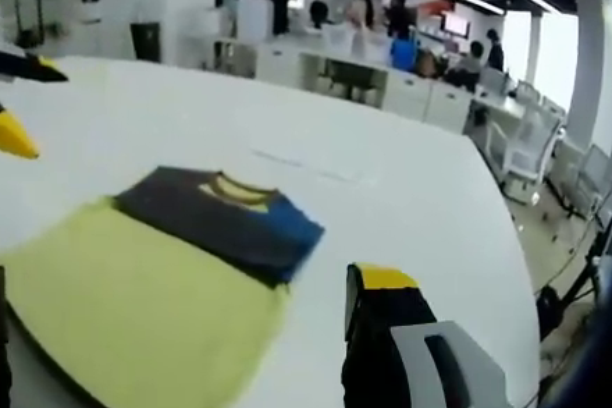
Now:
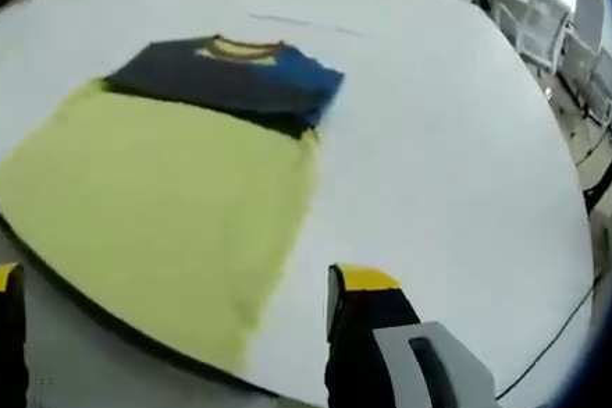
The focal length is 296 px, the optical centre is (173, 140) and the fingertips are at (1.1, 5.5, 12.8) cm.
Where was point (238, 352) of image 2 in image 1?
out of view
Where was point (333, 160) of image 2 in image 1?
[298, 311]
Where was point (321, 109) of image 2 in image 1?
[298, 264]
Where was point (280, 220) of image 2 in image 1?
[246, 356]
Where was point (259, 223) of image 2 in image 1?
[229, 357]
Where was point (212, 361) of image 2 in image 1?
out of view
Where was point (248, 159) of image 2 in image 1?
[228, 303]
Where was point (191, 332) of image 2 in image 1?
out of view
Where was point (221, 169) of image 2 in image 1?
[205, 308]
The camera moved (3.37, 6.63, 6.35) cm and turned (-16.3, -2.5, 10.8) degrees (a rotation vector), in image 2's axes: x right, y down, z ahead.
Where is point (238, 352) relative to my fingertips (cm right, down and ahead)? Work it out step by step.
In image 1: out of view, so can't triangulate
Depth ≈ 16.3 cm
Right of the camera ≈ 4.5 cm
Down from the camera ≈ 14.8 cm
From the fingertips = (right, down, depth) − fingertips = (4.5, 14.8, 16.3) − (1.1, 5.5, 12.8) = (3.4, 9.3, 3.5) cm
Is that point where the fingertips would close? no
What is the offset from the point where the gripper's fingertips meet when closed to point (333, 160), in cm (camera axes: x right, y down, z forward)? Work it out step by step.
In image 1: (298, 311)
Lens distortion: too large to triangulate
Depth ≈ 26.7 cm
Right of the camera ≈ 16.1 cm
Down from the camera ≈ 2.1 cm
From the fingertips = (right, down, depth) − fingertips = (16.1, 2.1, 26.7) − (1.1, 5.5, 12.8) = (15.0, -3.4, 13.9) cm
Is that point where the fingertips would close? no
